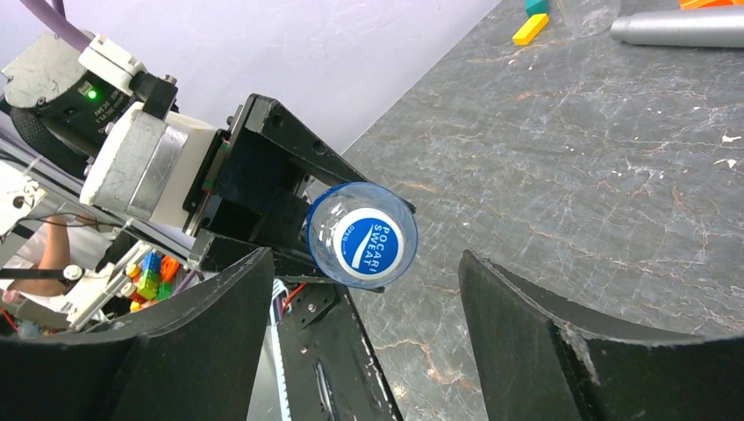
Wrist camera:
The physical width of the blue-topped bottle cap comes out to 2.9 cm.
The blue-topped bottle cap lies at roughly 15.9 cm from the camera.
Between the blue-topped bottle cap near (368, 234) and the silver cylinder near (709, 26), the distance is 39.4 cm.
